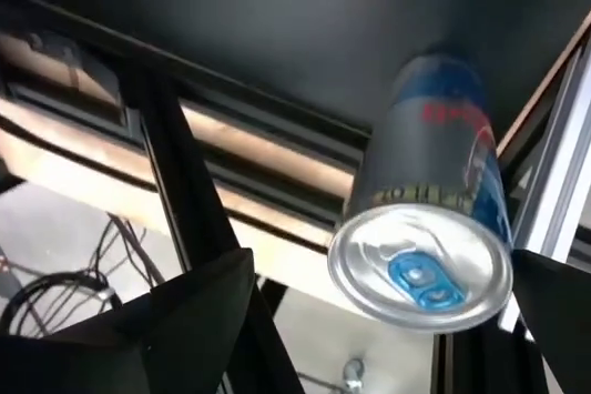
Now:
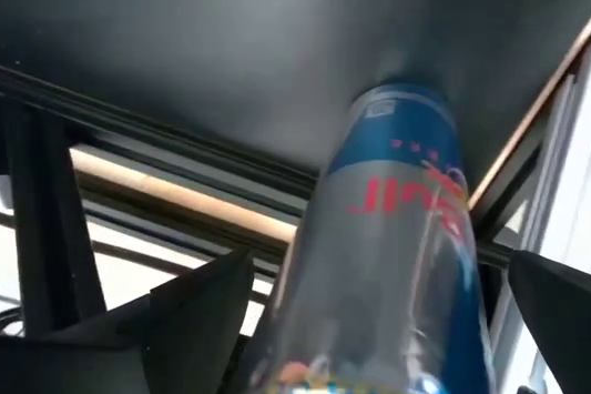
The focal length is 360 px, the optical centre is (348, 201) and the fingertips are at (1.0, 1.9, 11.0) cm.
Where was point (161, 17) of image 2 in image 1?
out of view
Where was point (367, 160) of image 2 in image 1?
[420, 95]
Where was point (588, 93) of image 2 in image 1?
out of view
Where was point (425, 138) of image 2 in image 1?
[462, 86]
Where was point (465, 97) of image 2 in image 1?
[491, 66]
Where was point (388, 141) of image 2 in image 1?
[435, 85]
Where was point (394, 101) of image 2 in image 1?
[434, 65]
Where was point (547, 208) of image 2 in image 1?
[552, 159]
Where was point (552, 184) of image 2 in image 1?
[558, 138]
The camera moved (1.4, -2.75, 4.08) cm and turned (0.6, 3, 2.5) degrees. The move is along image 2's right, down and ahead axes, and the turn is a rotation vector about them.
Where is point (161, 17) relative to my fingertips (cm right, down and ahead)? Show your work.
Same point in image 1: out of view, so can't triangulate
Depth by eye ≈ 14.1 cm
Right of the camera = (x - centre x) × depth / focal length = (161 - 348) × 14.1 / 360 = -7.3 cm
Down from the camera = (y - centre y) × depth / focal length = (17 - 201) × 14.1 / 360 = -7.2 cm
Offset = (right, down, depth) - fingertips = (-7.3, -7.2, 14.1) - (1.0, 1.9, 11.0) = (-8.3, -9.1, 3.1) cm
Between the fingers? no
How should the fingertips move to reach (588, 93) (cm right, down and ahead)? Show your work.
Same point in image 1: out of view, so can't triangulate
Depth by eye ≈ 12.5 cm
Right of the camera = (x - centre x) × depth / focal length = (588 - 348) × 12.5 / 360 = 8.3 cm
Down from the camera = (y - centre y) × depth / focal length = (93 - 201) × 12.5 / 360 = -3.8 cm
Offset = (right, down, depth) - fingertips = (8.3, -3.8, 12.5) - (1.0, 1.9, 11.0) = (7.3, -5.7, 1.5) cm
Between the fingers? no
